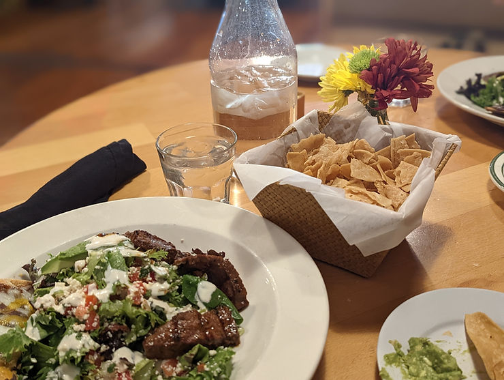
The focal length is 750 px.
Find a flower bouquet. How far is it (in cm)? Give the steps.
Location: (379, 76)
Endpoints: (317, 93), (432, 68)
Apparent span = sqrt((432 - 317)^2 + (93 - 68)^2) = 118 px
Actual span ≈ 12.5 cm
Depth = focal length * actual span / apparent span = 750 * 12.5 / 118 = 79.4 cm
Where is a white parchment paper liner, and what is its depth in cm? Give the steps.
Location: (332, 198)
Endpoints: (240, 155), (430, 190)
Apparent span = sqrt((430 - 240)^2 + (190 - 155)^2) = 193 px
Actual span ≈ 18.4 cm
Depth = focal length * actual span / apparent span = 750 * 18.4 / 193 = 71.5 cm
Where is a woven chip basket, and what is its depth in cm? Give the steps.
Location: (318, 222)
Endpoints: (257, 196), (387, 252)
Apparent span = sqrt((387 - 257)^2 + (252 - 196)^2) = 142 px
Actual span ≈ 13.8 cm
Depth = focal length * actual span / apparent span = 750 * 13.8 / 142 = 72.9 cm
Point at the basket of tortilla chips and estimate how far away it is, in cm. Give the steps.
Location: (347, 184)
Endpoints: (246, 190), (438, 174)
Apparent span = sqrt((438 - 246)^2 + (190 - 174)^2) = 193 px
Actual span ≈ 19.0 cm
Depth = focal length * actual span / apparent span = 750 * 19.0 / 193 = 73.8 cm
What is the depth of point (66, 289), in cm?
66.7
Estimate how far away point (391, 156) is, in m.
0.785
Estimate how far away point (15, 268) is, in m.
0.717
